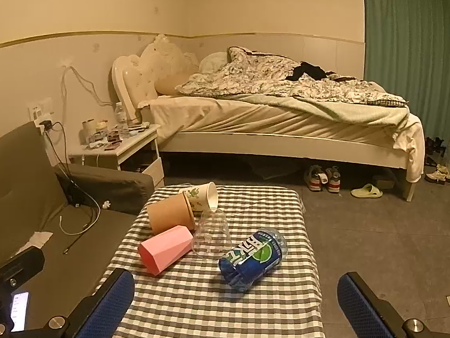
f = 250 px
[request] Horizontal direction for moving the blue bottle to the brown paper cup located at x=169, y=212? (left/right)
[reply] left
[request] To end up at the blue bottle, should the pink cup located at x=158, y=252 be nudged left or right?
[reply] right
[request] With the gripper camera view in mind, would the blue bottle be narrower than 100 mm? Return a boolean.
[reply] True
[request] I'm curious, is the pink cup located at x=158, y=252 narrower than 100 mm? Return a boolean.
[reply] True
